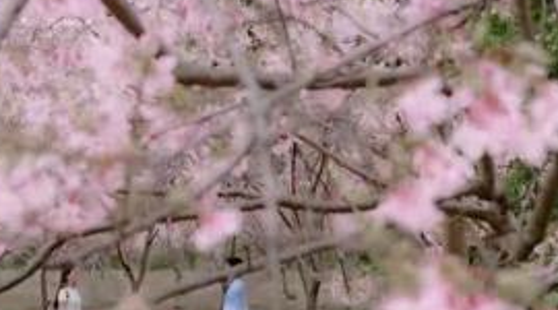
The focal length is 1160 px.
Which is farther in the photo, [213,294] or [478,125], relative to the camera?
[213,294]

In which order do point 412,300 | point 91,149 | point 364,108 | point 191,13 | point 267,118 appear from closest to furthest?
point 412,300, point 267,118, point 91,149, point 364,108, point 191,13

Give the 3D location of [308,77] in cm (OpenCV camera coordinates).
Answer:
(5, -14, 206)

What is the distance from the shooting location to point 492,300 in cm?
169

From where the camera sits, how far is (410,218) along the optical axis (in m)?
1.97

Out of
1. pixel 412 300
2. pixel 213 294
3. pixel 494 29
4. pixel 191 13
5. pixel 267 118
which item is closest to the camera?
pixel 412 300

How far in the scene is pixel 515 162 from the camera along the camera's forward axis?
8.55m

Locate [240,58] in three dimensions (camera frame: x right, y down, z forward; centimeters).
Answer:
(-7, -17, 207)

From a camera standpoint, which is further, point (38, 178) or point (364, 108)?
point (364, 108)

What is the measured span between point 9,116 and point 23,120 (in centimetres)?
37

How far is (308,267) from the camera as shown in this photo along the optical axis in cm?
1193

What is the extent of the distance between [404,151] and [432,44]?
1.27 m

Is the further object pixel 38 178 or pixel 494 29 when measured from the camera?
pixel 494 29

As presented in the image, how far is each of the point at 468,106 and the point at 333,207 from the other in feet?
5.68

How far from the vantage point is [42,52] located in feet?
19.4

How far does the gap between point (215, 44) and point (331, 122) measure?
6.90ft

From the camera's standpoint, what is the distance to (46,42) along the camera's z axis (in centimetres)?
619

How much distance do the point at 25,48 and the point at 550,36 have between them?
17.0ft

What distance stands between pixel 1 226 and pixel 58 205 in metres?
1.03

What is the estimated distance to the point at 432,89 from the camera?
2.11 m

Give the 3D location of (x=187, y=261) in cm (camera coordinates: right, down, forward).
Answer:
(-188, 219, 2441)

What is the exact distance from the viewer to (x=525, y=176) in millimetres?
9488

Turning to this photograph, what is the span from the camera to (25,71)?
5.50 meters
